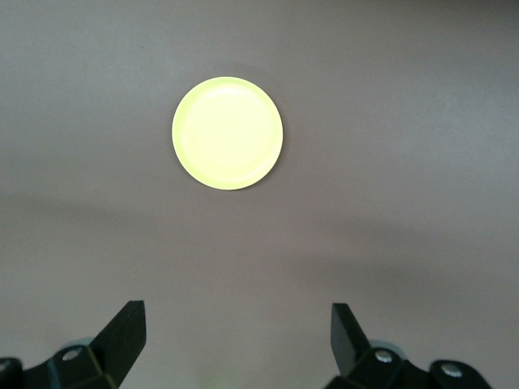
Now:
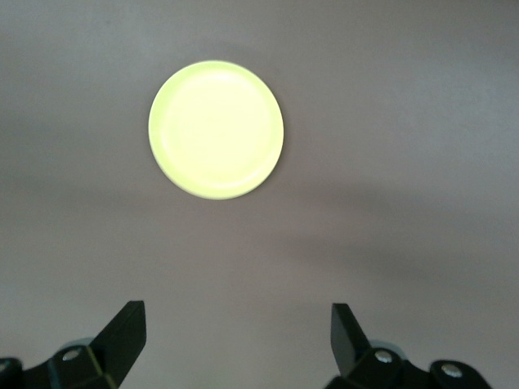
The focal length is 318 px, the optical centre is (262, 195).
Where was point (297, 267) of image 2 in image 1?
[295, 250]
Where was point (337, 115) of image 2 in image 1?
[326, 120]
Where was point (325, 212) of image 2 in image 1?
[319, 201]
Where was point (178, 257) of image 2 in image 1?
[193, 242]
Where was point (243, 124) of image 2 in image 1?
[250, 127]
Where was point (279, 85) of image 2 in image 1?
[278, 96]
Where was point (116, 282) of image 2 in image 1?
[139, 265]
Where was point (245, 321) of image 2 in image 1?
[251, 300]
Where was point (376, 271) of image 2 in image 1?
[364, 254]
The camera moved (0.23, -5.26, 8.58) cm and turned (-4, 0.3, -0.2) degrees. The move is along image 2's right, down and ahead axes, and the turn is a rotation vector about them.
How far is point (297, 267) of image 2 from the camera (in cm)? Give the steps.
Match in image 1: (295, 250)
Lens distortion: small
Corrected for the turn = (295, 250) rotated by (4, -0.3, 0.2) degrees = (293, 227)
Shift in y = 227 - 267 = -40 px
Pixels from centre = 227 - 195 = 32 px
Depth = (focal length × move down - pixels from centre × move ahead) / shift = (318 × (-5.26) - 32 × 8.58) / (-40) = (-1672.68 - 274.56) / (-40) = -1947.24 / (-40) = 48.7 cm
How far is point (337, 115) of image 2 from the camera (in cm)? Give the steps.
Match in image 1: (326, 120)
Lens distortion: small
Corrected for the turn = (326, 120) rotated by (4, -0.3, 0.2) degrees = (326, 96)
Shift in y = 96 - 115 = -19 px
Pixels from centre = 96 - 195 = -99 px
Depth = (focal length × move down - pixels from centre × move ahead) / shift = (318 × (-5.26) - (-99) × 8.58) / (-19) = (-1672.68 - (-849.42)) / (-19) = -823.26 / (-19) = 43.3 cm
